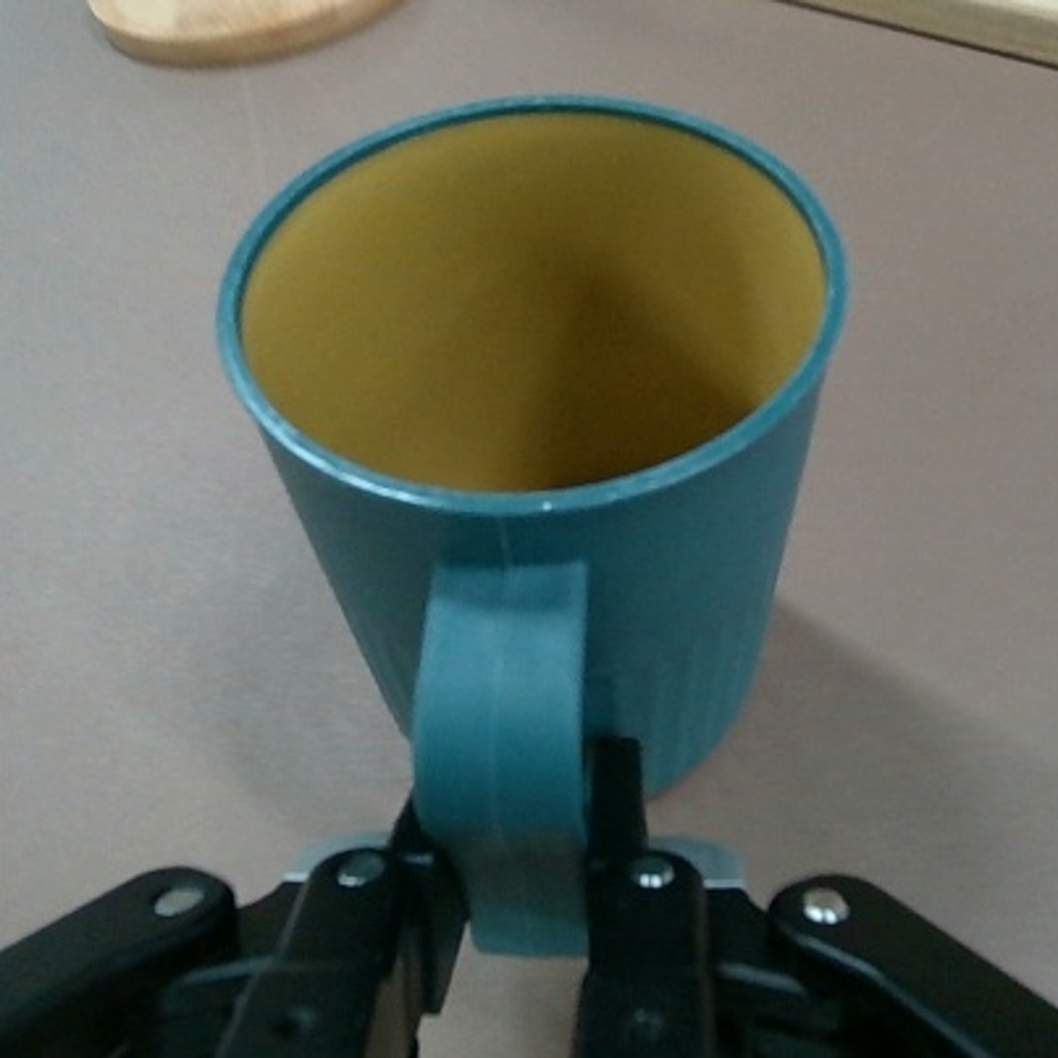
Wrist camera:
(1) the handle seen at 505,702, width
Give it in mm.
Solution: 18
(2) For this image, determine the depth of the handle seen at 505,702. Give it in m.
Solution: 0.106
